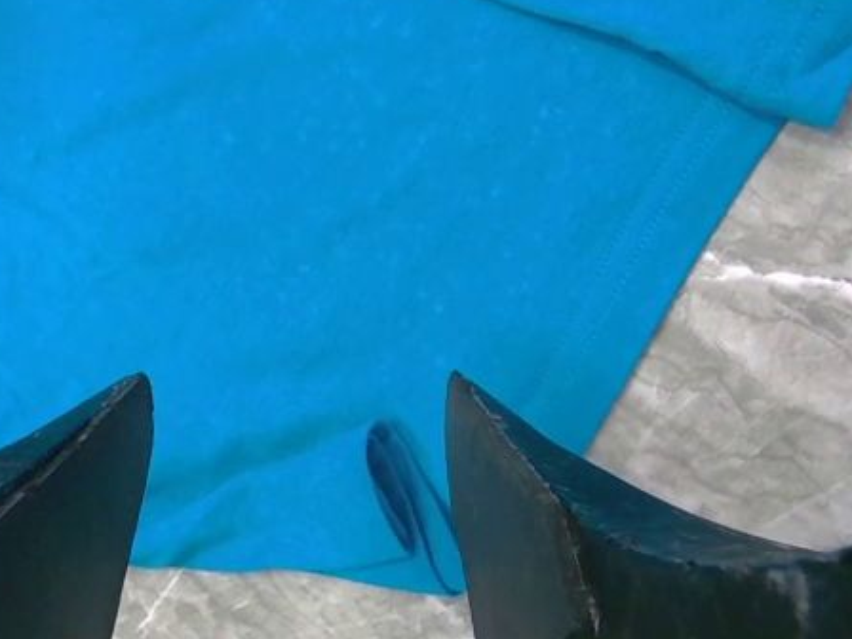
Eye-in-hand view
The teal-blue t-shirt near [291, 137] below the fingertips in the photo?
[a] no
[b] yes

a

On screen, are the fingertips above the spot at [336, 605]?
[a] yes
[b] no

a

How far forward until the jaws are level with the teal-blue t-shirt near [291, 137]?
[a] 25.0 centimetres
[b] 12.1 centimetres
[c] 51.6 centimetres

b

